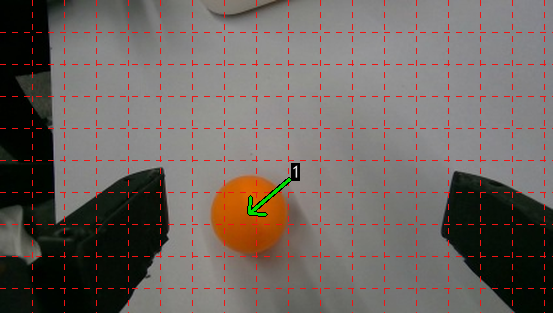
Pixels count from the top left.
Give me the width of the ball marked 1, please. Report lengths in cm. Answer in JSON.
{"estimate_cm": 4}

